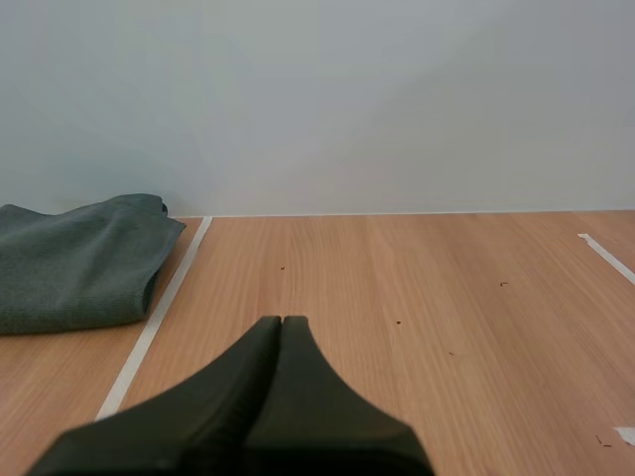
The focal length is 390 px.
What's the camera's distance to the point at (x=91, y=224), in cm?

37.1 cm

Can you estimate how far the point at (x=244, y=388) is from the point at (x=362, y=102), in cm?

39.4 cm

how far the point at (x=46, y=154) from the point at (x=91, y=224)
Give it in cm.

15.7 cm

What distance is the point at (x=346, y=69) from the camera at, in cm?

40.5 cm

